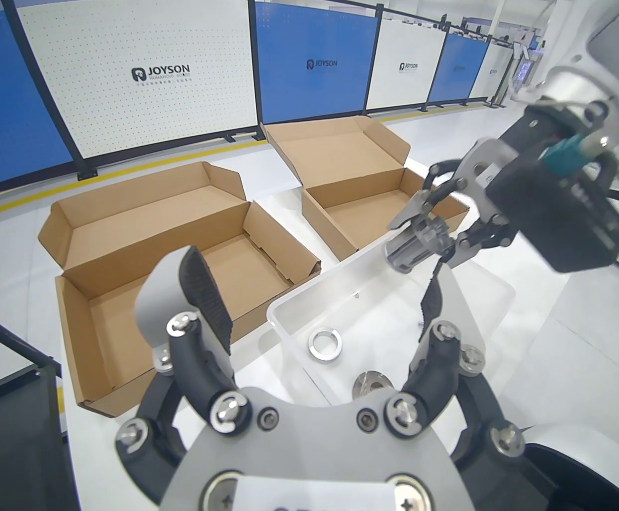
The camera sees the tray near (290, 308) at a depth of thirty-two centimetres.
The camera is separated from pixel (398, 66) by two hundred forty-one centimetres.
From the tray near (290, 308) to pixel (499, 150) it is twenty-seven centimetres.
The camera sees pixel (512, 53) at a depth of three hundred thirty-seven centimetres.
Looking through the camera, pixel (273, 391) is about thirty-one centimetres away.
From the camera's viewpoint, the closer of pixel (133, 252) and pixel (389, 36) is pixel (133, 252).
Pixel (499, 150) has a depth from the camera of eighteen centimetres.
